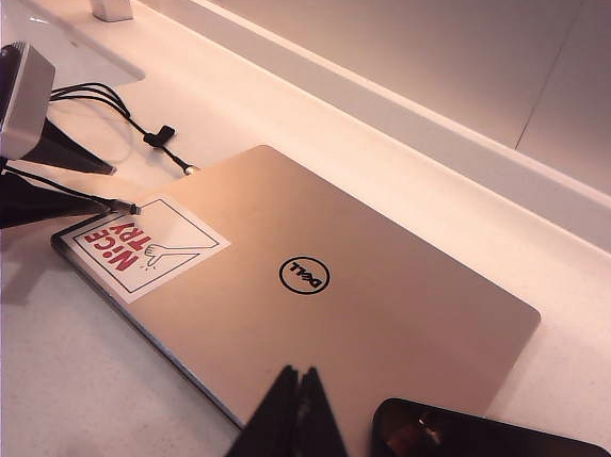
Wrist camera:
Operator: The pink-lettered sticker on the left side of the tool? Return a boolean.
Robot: True
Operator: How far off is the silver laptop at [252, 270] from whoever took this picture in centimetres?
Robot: Roughly 37.4 cm from the viewpoint.
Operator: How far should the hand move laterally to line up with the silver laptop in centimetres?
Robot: About 6.9 cm to the left, I think.
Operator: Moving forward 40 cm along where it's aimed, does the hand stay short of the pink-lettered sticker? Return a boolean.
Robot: False
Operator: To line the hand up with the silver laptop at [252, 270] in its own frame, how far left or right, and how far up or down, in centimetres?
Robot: It's 6.9 cm to the left and 16.0 cm down.
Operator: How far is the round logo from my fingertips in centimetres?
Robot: 28.6 cm, roughly.
